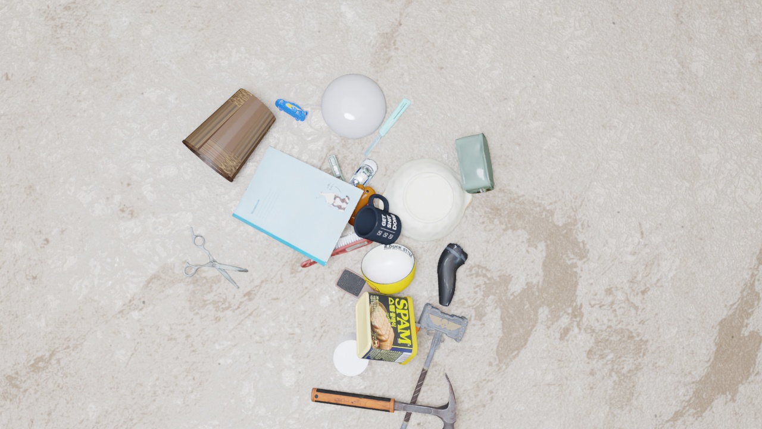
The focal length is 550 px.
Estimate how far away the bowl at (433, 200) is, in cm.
121.4
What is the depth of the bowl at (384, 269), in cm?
118.6
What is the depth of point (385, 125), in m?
1.236
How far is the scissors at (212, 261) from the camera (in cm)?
120.8
